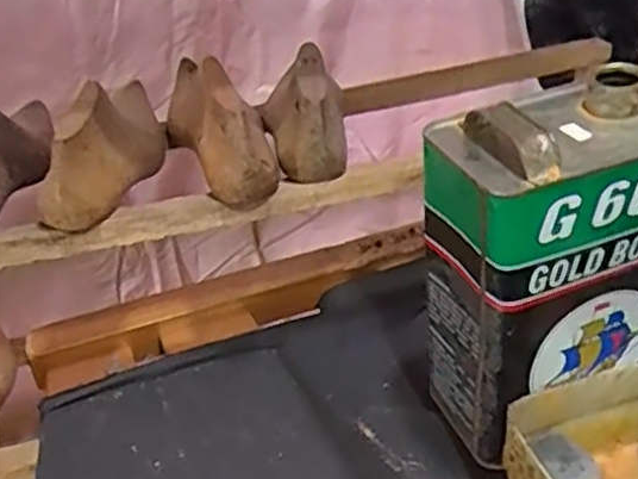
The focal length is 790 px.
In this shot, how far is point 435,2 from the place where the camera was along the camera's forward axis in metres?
1.058

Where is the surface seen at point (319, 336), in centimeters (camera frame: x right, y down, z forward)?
(0.0, 8.8, 71.6)

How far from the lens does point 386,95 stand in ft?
2.501

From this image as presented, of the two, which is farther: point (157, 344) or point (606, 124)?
point (157, 344)

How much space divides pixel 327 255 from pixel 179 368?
0.644 ft

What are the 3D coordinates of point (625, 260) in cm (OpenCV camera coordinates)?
(19.4, 1.3, 50.6)

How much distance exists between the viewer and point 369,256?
31.55 inches

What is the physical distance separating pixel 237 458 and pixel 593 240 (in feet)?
1.002

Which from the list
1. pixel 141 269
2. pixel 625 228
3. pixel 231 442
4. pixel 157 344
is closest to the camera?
pixel 625 228

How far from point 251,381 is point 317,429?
0.258 feet

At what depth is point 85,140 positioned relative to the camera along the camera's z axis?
0.567m

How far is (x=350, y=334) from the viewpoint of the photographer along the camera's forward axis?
717 millimetres

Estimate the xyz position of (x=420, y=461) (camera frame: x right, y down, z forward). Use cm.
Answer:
(8.1, 17.7, 62.6)

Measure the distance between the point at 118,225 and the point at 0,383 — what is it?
0.241m

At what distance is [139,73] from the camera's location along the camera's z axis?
101.2 cm

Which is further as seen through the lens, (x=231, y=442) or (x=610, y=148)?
(x=231, y=442)

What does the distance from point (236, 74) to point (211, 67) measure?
0.467 m

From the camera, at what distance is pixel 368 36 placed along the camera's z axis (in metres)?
1.086

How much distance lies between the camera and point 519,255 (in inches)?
18.76

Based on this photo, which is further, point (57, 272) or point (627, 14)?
point (57, 272)

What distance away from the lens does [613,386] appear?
0.558 meters

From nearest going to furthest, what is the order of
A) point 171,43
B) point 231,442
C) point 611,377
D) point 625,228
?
point 625,228 < point 611,377 < point 231,442 < point 171,43

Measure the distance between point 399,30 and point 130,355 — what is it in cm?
59.5
